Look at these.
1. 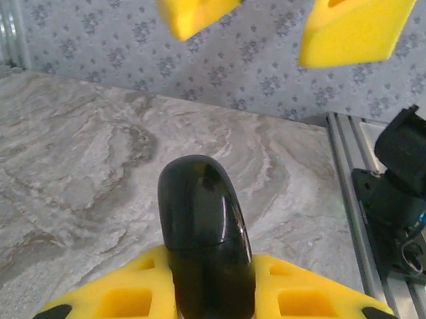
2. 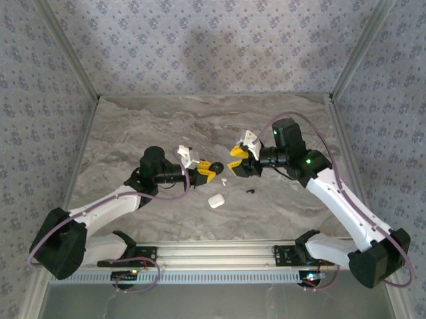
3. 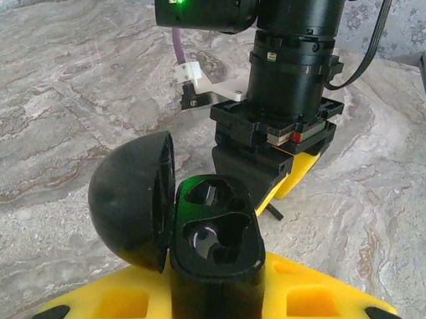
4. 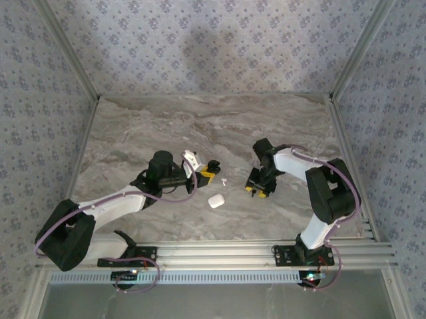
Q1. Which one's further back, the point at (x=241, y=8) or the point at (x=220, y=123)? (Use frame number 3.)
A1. The point at (x=220, y=123)

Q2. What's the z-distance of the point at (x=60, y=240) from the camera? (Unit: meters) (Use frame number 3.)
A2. 0.268 metres

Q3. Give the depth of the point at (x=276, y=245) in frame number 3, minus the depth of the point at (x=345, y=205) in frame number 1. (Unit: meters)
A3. -0.186 metres

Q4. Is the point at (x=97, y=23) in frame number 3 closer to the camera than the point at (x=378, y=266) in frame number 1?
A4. No

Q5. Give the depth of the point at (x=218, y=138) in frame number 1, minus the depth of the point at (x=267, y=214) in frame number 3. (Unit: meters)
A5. 0.258 metres

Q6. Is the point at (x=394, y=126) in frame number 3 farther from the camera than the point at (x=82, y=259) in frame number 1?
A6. Yes

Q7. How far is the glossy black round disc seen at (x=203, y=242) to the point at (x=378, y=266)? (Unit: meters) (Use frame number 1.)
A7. 0.380 metres

